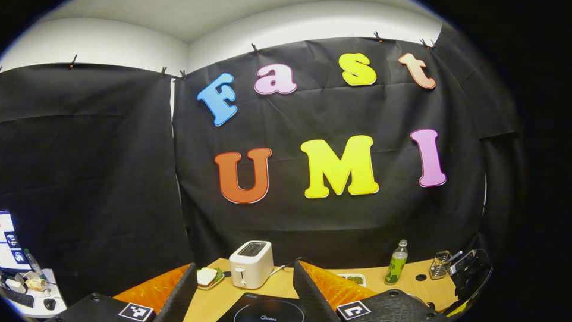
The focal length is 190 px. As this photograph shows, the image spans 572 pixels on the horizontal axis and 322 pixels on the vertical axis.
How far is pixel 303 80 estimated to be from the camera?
0.867m

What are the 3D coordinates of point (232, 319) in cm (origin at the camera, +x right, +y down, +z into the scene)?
(-11.2, 47.0, 31.2)

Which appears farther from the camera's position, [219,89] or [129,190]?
[219,89]

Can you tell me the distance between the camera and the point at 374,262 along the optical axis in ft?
2.317

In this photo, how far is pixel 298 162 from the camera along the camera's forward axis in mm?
849

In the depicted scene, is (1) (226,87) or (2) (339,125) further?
(1) (226,87)

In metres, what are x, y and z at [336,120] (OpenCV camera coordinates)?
(0.237, -0.212, 0.833)

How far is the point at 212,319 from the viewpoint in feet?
1.067

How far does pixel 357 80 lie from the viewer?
822mm

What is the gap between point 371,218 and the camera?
74.3cm

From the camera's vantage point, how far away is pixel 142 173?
0.749 meters

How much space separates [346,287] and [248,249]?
2.062ft

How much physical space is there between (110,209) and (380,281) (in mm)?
1200

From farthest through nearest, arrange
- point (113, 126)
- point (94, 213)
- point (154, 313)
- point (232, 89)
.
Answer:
point (232, 89) → point (113, 126) → point (94, 213) → point (154, 313)

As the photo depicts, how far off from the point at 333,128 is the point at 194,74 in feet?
2.982

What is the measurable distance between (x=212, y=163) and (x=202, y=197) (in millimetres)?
217

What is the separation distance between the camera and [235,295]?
47.7cm

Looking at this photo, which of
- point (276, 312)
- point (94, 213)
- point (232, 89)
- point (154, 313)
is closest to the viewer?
point (154, 313)

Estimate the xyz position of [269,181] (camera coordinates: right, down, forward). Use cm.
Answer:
(-7.8, 10.6, 86.8)

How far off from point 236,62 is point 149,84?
545mm

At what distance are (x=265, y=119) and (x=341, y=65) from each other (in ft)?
1.729

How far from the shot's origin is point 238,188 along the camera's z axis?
88.4cm

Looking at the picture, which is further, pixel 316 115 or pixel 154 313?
pixel 316 115
